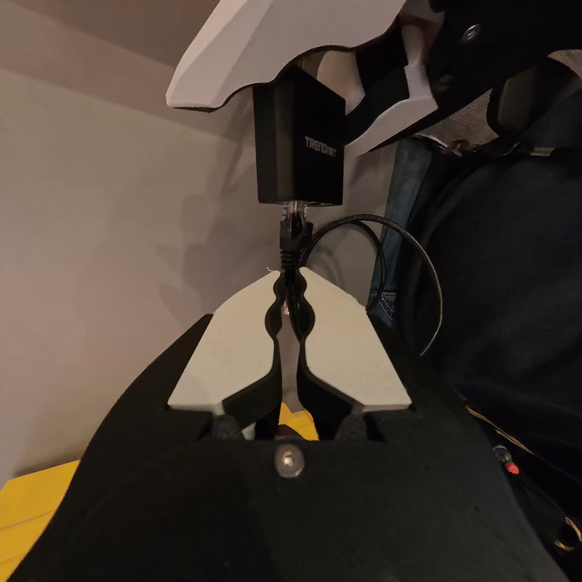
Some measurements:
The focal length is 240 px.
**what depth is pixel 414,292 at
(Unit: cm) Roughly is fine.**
34 centimetres

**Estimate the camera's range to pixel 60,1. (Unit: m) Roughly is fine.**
0.15 metres

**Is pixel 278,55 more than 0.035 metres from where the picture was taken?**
Yes

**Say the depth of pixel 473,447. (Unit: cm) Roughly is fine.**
5 centimetres

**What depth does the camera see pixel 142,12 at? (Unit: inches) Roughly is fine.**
7 inches

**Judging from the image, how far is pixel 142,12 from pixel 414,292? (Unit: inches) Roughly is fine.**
15 inches

